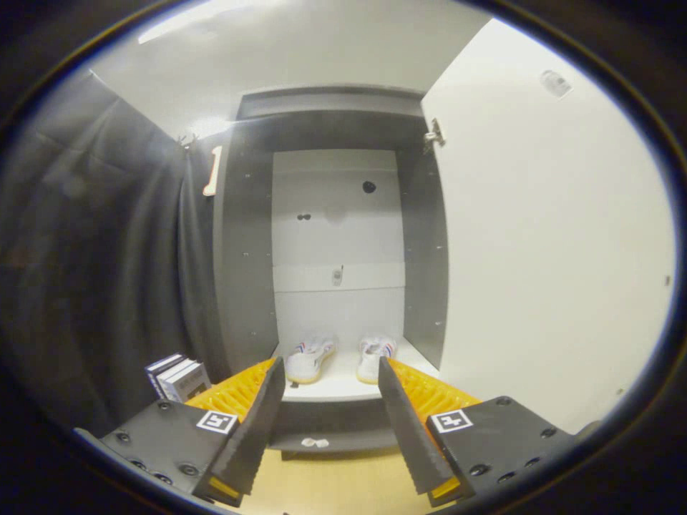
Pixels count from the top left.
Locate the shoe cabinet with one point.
(244, 243)

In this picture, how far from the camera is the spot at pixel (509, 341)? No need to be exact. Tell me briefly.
About 201mm from the camera.

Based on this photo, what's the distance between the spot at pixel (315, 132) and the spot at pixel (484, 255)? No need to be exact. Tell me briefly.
Best guess: 461mm.

